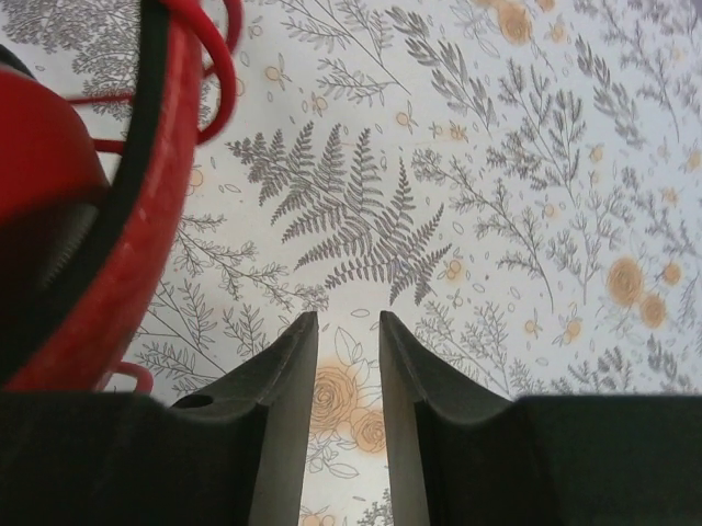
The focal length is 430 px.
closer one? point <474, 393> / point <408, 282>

point <474, 393>

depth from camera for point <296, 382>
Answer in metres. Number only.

0.095

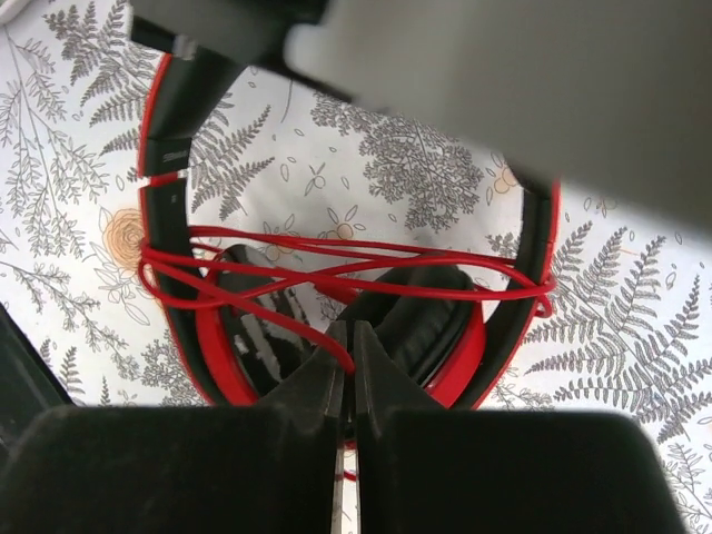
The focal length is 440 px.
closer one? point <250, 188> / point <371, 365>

point <371, 365>

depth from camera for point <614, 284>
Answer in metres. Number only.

0.236

